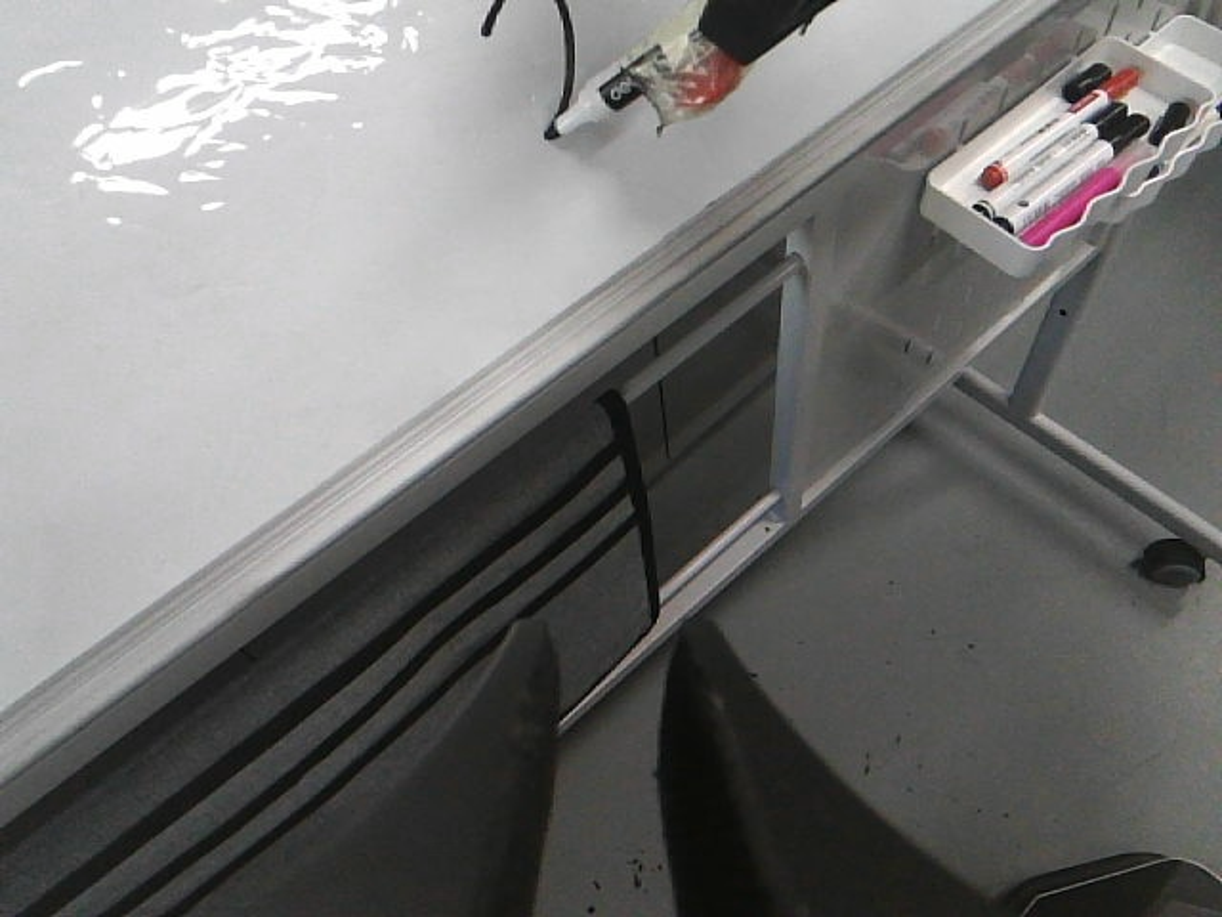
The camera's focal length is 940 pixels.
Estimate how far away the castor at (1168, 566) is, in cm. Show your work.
Real size ≈ 6.1 cm
Edges: (1168, 537), (1168, 587)
Size in pixels = 587 − 537 = 50 px
Distance from the camera = focal length × real size ÷ size in pixels = 940 × 6.1 ÷ 50 = 114.7 cm
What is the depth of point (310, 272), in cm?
31.3
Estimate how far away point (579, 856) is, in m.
1.030
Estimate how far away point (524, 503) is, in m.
0.471
